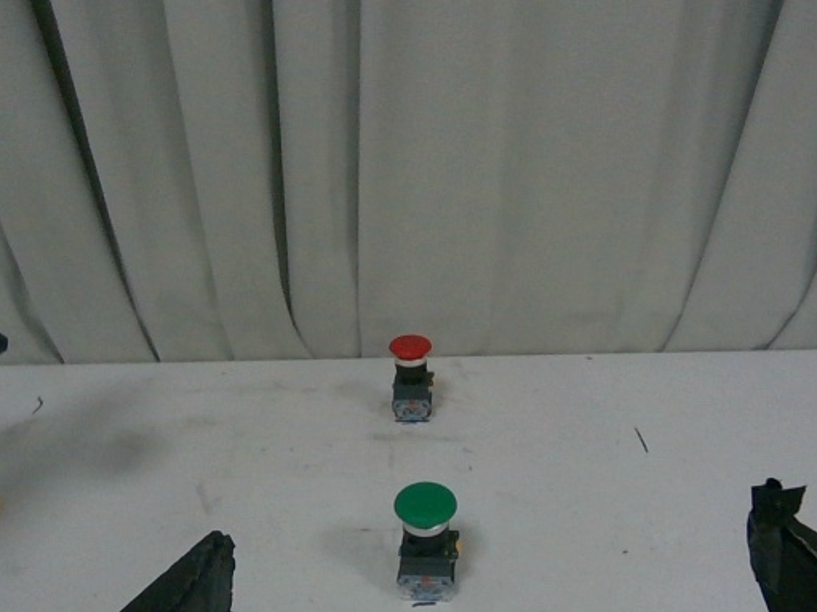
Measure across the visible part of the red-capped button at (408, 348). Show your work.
True size: about 3.6 cm
Edges: (390, 348), (430, 348)
Apparent size = 430 - 390 = 40 px
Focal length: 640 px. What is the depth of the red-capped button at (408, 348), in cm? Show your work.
Distance = focal length * true size / apparent size = 640 * 3.6 / 40 = 57.6 cm
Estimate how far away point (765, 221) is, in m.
0.595
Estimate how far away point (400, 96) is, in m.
0.540
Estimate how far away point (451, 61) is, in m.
0.527
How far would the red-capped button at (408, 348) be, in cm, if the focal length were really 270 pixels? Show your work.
Distance = focal length * true size / apparent size = 270 * 3.6 / 40 = 24.3 cm
